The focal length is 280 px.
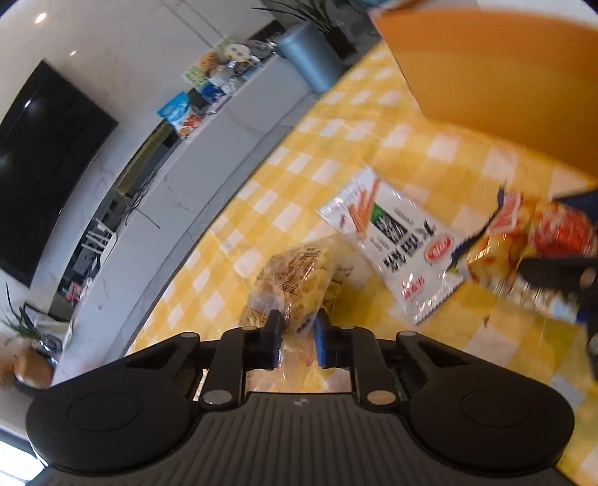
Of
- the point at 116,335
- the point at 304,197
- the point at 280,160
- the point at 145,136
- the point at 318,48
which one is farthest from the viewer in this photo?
the point at 116,335

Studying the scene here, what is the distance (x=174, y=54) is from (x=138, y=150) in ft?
2.045

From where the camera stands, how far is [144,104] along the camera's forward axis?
1.261 m

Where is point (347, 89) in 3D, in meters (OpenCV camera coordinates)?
(0.071, -0.246, 0.365)

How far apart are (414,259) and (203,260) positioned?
27.0 centimetres

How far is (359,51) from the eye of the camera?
143.1 cm

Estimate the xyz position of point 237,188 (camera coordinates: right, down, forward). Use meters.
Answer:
(-0.315, -0.318, 1.349)

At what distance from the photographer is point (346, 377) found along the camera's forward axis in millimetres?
169

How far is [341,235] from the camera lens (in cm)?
22.2

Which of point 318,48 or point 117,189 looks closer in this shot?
point 318,48

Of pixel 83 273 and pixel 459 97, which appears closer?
pixel 459 97

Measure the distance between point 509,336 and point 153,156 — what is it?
5.843 ft

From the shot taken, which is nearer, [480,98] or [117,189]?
[480,98]

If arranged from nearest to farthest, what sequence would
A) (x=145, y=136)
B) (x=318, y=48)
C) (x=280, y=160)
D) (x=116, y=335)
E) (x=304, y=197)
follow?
(x=304, y=197) → (x=280, y=160) → (x=318, y=48) → (x=145, y=136) → (x=116, y=335)

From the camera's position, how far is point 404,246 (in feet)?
0.591

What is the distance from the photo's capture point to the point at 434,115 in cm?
22.4

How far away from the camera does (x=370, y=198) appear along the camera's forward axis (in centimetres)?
21.8

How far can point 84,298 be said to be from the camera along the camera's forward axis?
53.70 inches

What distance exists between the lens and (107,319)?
1.419m

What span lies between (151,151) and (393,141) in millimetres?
1614

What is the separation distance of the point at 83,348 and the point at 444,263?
83.34 inches

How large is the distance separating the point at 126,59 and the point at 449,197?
69.39 inches

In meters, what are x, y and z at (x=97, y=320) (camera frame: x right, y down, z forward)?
(-1.295, 0.438, 1.381)
